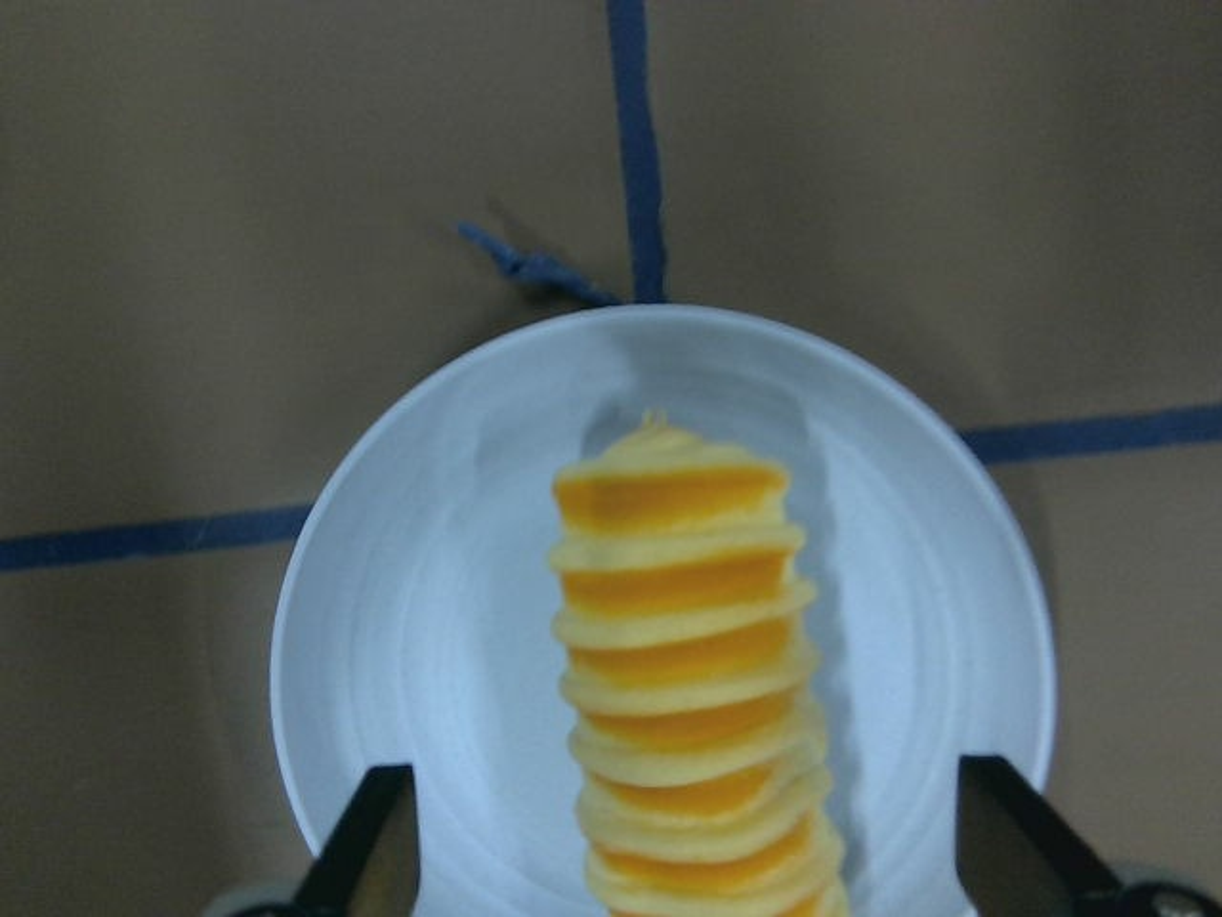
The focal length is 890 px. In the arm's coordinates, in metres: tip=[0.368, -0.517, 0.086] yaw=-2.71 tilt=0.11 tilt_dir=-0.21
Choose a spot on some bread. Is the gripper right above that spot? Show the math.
Bread: pixel (680, 650)
Where the gripper would land: (683, 706)
Gap right in the image: about 0.000 m
Gap up in the image: about 0.012 m
Image right, in the arm's axes = (cos(yaw), sin(yaw)) = (cos(-2.71), sin(-2.71)) = (-0.908, -0.418)
Image up, in the arm's axes = (-sin(yaw), cos(yaw)) = (0.418, -0.908)
Move = gap right * image right + gap up * image up = 0.000 * (-0.908, -0.418) + 0.012 * (0.418, -0.908) = (0.005, -0.011) m
Target = tip + move = (0.368, -0.517) + (0.005, -0.011) = (0.373, -0.528) m
Length of the move = sqrt(0.005^2 + (-0.011)^2) = 0.012 m
Lined up (within 0.02 m)? 0.012 < 0.02, so yes
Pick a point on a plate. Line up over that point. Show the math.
Plate: pixel (419, 612)
Where the gripper would land: (683, 706)
Gap right in the image: about -0.075 m
Gap up in the image: about 0.011 m
Image right, in the arm's axes = (cos(yaw), sin(yaw)) = (cos(-2.71), sin(-2.71)) = (-0.908, -0.418)
Image up, in the arm's axes = (-sin(yaw), cos(yaw)) = (0.418, -0.908)
Move = gap right * image right + gap up * image up = -0.075 * (-0.908, -0.418) + 0.011 * (0.418, -0.908) = (0.073, 0.021) m
Target = tip + move = (0.368, -0.517) + (0.073, 0.021) = (0.441, -0.496) m
Length of the move = sqrt(0.073^2 + 0.021^2) = 0.076 m
Already lined up (within 0.02 m)? 0.076 >= 0.02, so no
